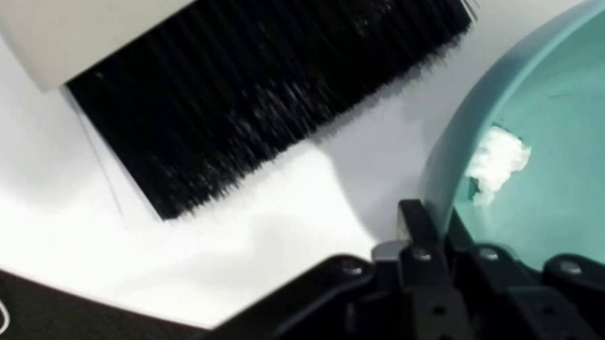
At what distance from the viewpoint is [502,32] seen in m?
0.207

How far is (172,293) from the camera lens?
22.7 cm

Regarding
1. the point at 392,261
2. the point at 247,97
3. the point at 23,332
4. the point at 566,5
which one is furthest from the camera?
the point at 23,332

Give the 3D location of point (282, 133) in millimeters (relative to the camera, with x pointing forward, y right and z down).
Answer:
(197, -8, -14)

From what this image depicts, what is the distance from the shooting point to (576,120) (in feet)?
0.632

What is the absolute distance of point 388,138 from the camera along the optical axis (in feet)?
0.709

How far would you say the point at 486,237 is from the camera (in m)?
0.203

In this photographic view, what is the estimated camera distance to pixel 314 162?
0.216 meters

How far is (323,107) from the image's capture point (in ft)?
0.643

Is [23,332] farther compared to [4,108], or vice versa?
[23,332]

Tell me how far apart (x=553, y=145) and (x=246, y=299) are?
5.93 inches

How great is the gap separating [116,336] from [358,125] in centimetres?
103.4

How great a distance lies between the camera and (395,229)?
230 mm

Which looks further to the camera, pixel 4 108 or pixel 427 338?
pixel 4 108

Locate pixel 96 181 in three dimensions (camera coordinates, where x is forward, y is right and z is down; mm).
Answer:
(208, -83, 5)

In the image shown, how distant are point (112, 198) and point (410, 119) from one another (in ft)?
0.426

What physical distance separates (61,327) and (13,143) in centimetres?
100.2

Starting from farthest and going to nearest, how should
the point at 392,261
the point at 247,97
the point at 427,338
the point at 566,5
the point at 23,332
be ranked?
the point at 23,332, the point at 566,5, the point at 247,97, the point at 392,261, the point at 427,338

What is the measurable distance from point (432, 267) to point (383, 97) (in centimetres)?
10.6

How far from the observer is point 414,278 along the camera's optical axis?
0.113 metres

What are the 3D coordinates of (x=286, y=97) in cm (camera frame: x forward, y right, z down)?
(19.0, -0.6, -2.7)

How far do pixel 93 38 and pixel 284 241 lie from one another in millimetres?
113

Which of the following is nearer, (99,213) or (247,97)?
(247,97)
